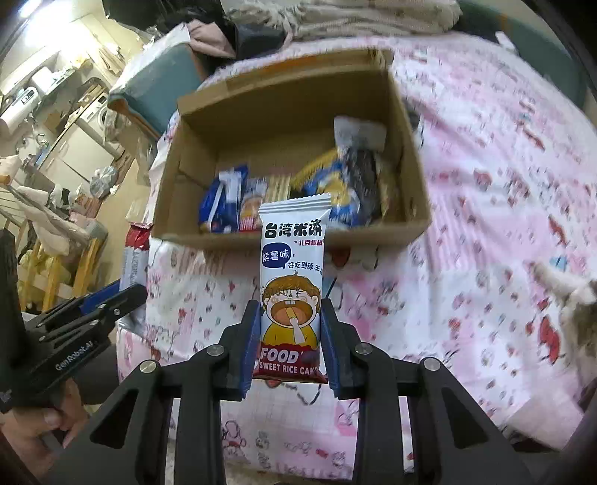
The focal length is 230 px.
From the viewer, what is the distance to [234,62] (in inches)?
26.71

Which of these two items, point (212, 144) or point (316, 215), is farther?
point (212, 144)

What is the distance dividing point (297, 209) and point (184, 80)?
32.21 inches

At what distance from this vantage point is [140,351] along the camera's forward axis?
10.66 inches

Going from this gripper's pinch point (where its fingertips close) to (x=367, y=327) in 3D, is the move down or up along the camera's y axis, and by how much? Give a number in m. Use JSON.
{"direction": "down", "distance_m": 0.042}

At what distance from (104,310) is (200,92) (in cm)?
35.4

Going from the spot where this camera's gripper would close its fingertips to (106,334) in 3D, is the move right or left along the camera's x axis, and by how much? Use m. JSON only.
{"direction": "left", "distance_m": 0.122}

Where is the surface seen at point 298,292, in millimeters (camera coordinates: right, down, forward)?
(5, 22, 112)

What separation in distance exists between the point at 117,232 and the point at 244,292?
156.8 cm

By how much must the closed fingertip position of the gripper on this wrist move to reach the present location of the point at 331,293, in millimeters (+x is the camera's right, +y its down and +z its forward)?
(44, 11, 110)

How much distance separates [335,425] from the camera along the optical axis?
16.9cm

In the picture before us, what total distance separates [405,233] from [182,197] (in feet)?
0.874

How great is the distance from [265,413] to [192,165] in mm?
327

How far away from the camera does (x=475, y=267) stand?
18.6 centimetres

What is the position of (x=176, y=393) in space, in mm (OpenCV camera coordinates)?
(-40, 52, 63)

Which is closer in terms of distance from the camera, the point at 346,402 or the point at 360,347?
the point at 360,347

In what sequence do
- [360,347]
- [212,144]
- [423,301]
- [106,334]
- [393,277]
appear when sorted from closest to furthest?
[360,347] < [106,334] < [423,301] < [393,277] < [212,144]

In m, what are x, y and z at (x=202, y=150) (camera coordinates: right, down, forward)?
(-0.132, -0.150, 0.312)

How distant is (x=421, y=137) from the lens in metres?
0.271

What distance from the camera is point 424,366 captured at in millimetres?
63

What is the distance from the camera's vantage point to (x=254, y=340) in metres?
0.094

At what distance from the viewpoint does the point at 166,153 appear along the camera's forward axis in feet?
1.617

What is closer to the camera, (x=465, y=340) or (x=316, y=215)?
(x=316, y=215)

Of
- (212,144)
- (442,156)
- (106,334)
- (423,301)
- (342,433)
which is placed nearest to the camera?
(106,334)

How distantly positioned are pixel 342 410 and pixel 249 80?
526 mm

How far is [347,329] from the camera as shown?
9.3 centimetres

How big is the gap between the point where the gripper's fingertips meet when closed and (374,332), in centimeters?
12.1
